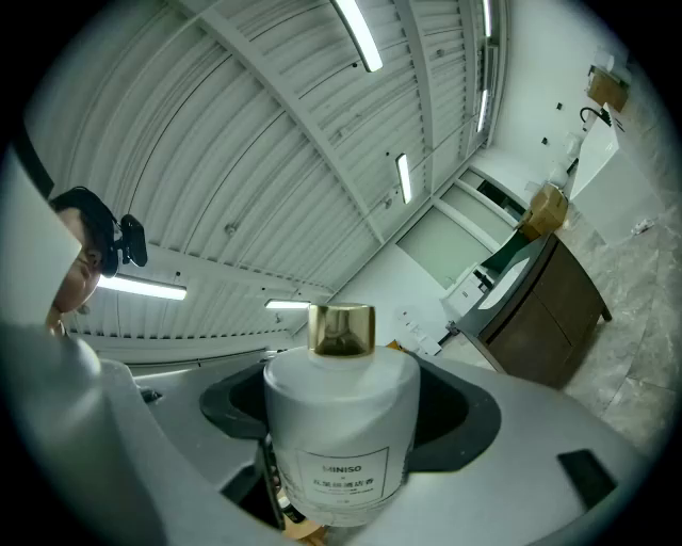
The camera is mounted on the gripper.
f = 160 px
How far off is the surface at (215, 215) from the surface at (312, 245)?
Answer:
Approximately 162 centimeters.
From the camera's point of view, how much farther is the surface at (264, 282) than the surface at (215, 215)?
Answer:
100 centimeters more distance.
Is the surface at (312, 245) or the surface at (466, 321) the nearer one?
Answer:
Going with the surface at (466, 321).
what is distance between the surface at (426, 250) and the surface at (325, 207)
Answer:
Somewhere around 285 centimeters.
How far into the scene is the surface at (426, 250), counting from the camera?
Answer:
It's 382 centimeters away.
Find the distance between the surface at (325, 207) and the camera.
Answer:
The camera is 234 centimeters from the surface at (325, 207).
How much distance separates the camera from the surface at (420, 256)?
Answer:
385 centimeters.
